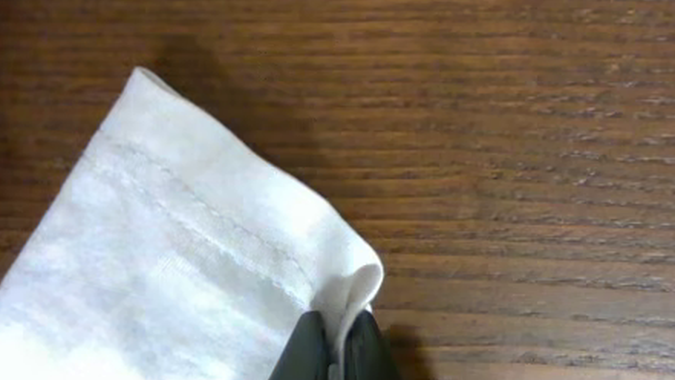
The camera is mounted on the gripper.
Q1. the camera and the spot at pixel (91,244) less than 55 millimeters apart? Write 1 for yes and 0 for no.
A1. 0

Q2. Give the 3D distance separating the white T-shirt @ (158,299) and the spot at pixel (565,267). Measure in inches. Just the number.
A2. 3.4

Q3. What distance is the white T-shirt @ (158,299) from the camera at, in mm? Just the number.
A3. 111

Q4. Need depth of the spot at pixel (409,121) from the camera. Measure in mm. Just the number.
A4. 102

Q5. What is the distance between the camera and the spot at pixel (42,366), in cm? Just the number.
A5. 11.5

